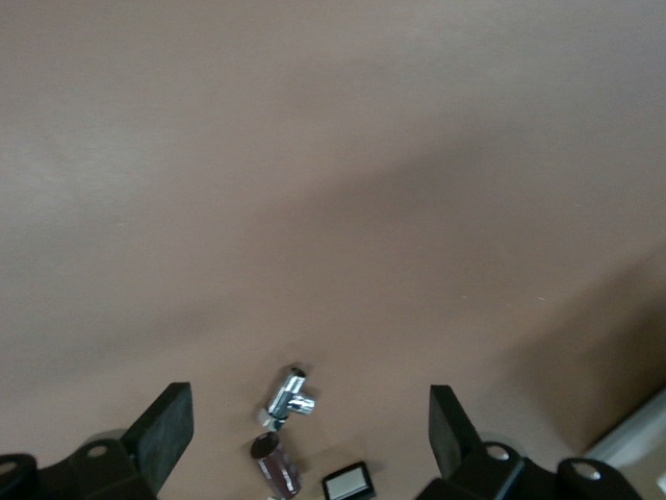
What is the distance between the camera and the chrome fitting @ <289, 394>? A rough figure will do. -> Its depth is about 0.36 m.
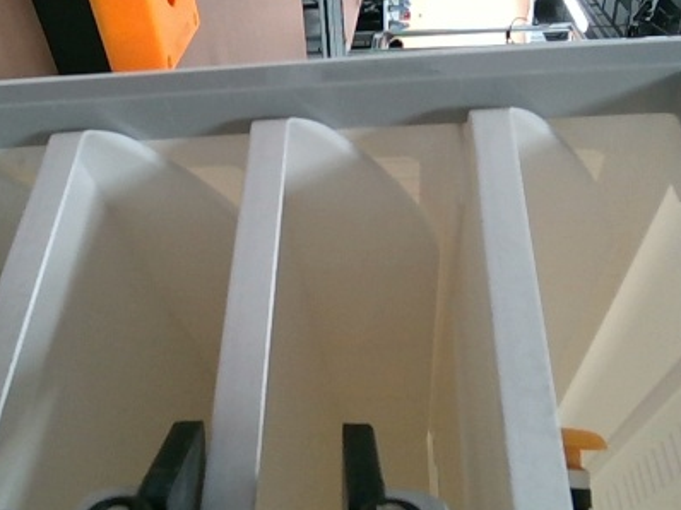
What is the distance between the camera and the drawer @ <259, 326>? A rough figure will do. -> Its depth is about 0.17 m.
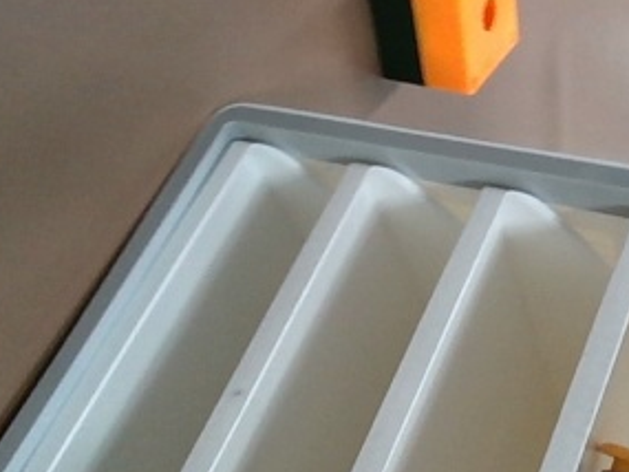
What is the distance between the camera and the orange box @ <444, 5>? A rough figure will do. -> Its depth is about 0.49 m.
